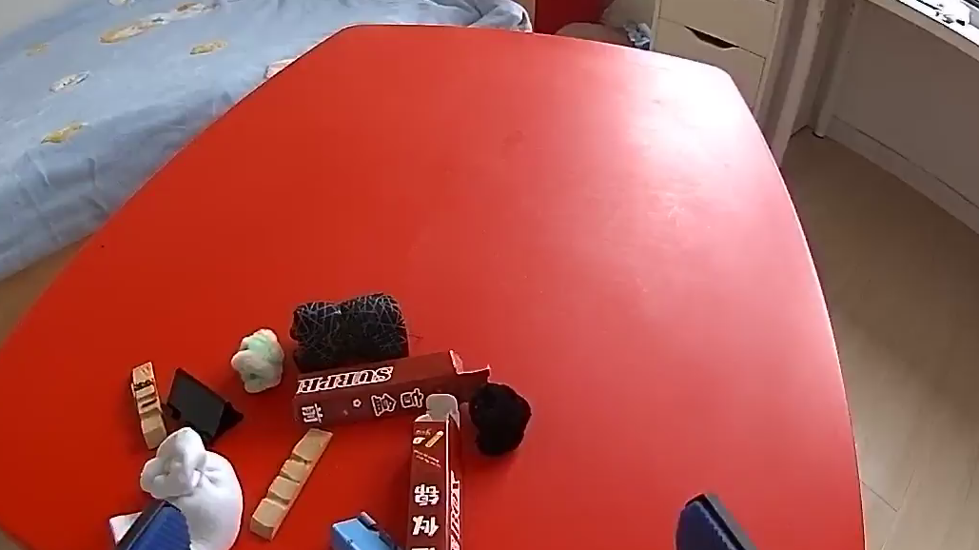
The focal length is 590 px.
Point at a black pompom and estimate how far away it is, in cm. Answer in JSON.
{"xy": [500, 413], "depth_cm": 25.7}
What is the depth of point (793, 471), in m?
0.24
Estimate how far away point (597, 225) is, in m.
0.38
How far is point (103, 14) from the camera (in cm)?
121.2
